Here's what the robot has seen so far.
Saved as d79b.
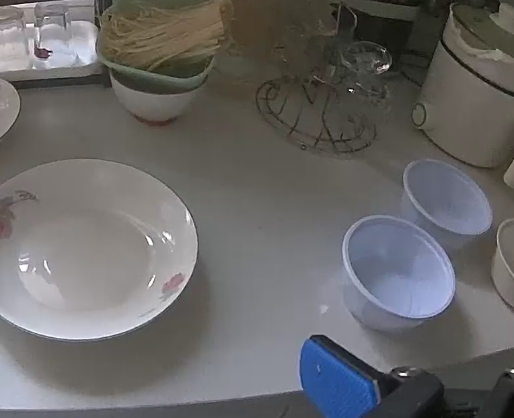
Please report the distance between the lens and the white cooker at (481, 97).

About 61.1 cm

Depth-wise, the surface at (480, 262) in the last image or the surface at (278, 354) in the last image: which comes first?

The surface at (278, 354) in the last image

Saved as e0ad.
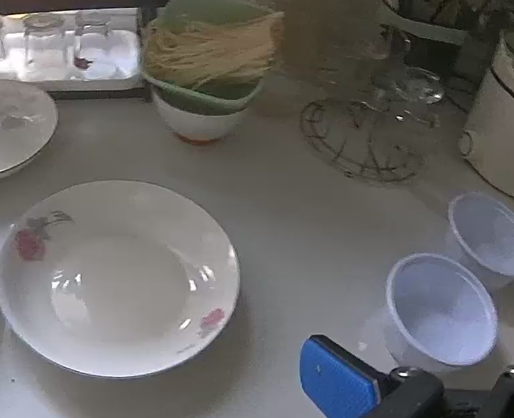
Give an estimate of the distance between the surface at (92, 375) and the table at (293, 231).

About 26.0 cm

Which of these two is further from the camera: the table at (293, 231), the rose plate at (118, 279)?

The table

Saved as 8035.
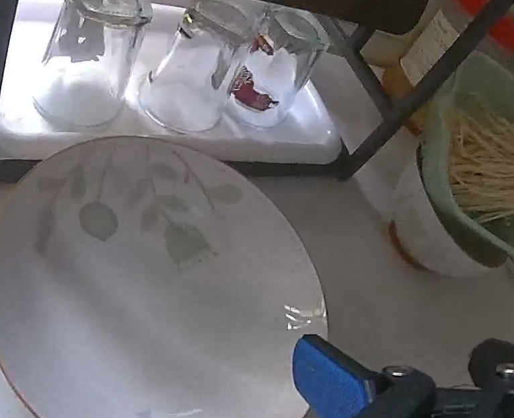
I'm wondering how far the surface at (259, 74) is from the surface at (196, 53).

About 5.6 cm

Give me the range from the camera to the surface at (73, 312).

About 24.1 cm

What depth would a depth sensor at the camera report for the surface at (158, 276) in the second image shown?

About 43.5 cm

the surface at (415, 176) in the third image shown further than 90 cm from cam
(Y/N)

N

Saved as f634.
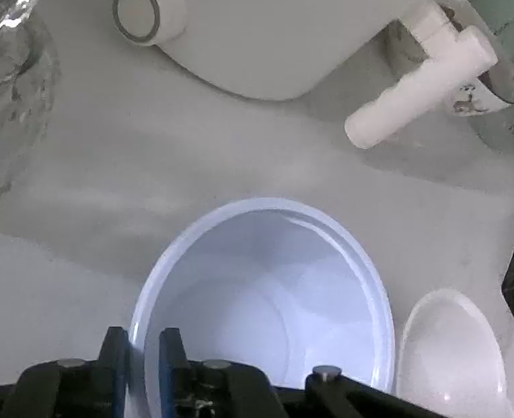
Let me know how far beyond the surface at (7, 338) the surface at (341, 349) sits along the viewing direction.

About 3.4 cm

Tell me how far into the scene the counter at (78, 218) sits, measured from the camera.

About 21.7 cm

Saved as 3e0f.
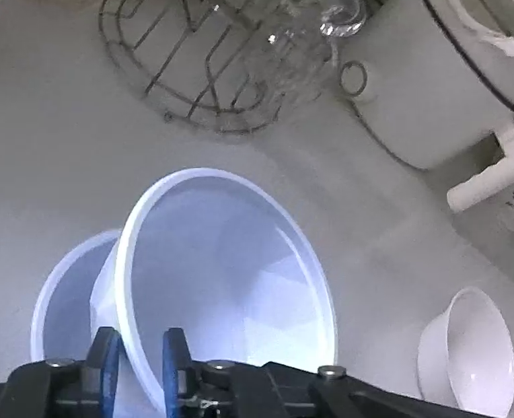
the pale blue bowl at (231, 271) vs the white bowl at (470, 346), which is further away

The white bowl

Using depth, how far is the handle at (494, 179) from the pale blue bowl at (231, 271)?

About 33.0 cm

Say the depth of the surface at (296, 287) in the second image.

About 46.7 cm

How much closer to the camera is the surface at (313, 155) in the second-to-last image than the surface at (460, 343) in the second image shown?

11.5 cm

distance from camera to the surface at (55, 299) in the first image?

About 39.4 cm

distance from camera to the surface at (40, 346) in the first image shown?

About 36.4 cm

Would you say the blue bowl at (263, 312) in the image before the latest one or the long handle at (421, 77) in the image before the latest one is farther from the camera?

The long handle

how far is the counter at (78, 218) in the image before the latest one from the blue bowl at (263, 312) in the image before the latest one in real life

About 9.3 cm

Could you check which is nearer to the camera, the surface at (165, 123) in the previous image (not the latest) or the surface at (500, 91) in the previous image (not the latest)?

The surface at (165, 123) in the previous image (not the latest)

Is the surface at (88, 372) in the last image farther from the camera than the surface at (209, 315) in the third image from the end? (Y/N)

N

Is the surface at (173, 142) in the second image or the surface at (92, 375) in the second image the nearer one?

The surface at (92, 375) in the second image

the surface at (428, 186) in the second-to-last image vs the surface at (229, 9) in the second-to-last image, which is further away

The surface at (428, 186) in the second-to-last image

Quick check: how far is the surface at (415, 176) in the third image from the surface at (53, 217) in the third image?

About 24.9 cm

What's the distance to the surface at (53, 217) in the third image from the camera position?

About 24.6 cm

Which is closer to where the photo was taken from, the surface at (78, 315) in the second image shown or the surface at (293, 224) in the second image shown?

The surface at (78, 315) in the second image shown

